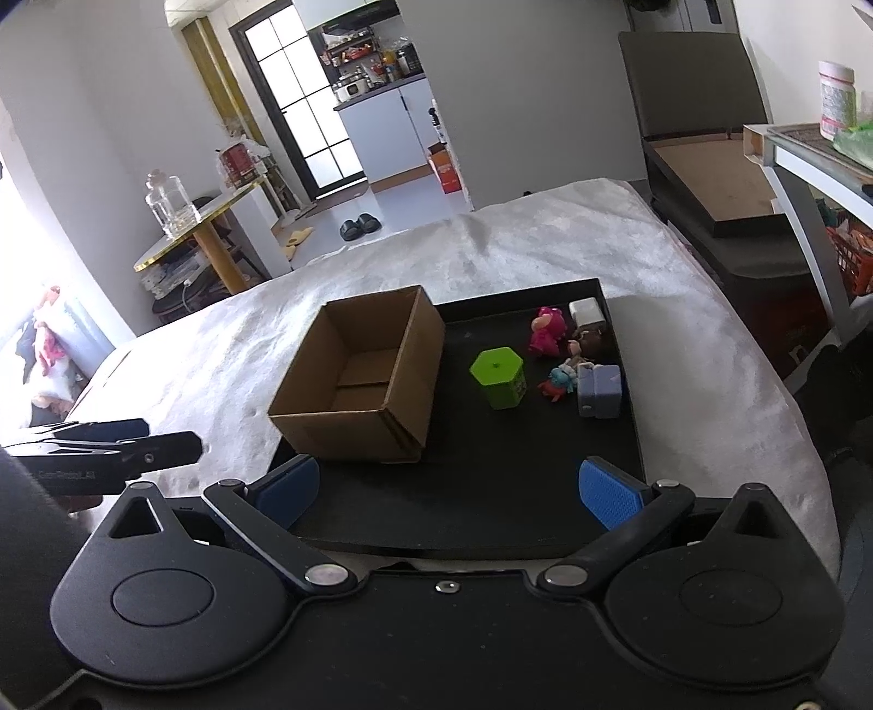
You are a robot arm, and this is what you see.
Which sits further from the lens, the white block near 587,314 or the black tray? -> white block
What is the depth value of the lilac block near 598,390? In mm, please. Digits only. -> 349
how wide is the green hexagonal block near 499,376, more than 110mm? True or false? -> False
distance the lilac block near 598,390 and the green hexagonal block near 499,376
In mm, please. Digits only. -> 97
